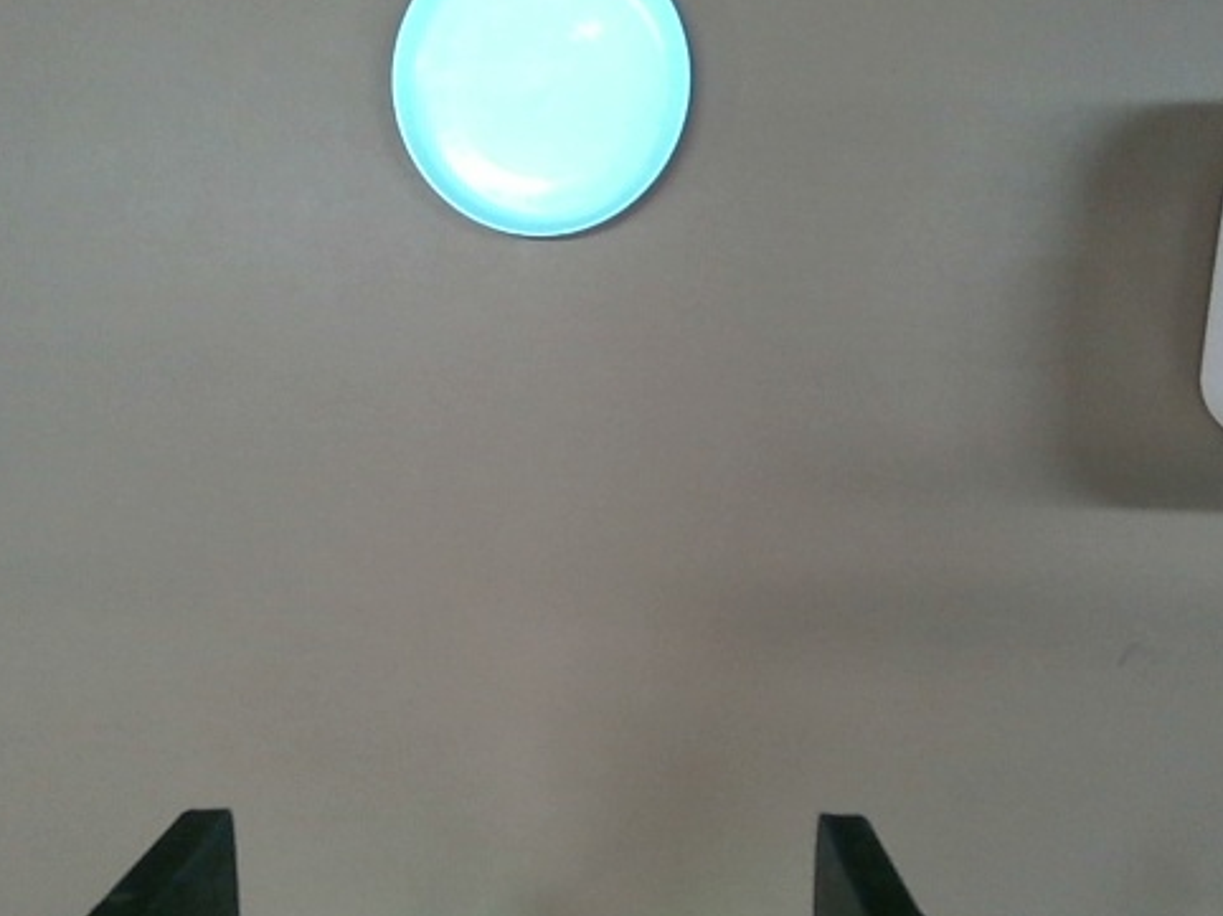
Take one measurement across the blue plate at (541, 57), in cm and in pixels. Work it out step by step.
Real size ≈ 18.4 cm
Edge pixels: (394, 78), (688, 78)
Size in pixels = 688 - 394 = 294 px
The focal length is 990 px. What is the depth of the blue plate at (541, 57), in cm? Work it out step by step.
Distance = focal length · real size / size in pixels = 990 · 18.4 / 294 = 62.0 cm
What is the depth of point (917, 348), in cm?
64.4
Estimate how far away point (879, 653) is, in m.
0.687
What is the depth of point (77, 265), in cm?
66.2
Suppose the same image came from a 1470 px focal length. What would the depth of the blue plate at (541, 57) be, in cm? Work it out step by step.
Distance = focal length · real size / size in pixels = 1470 · 18.4 / 294 = 92.0 cm
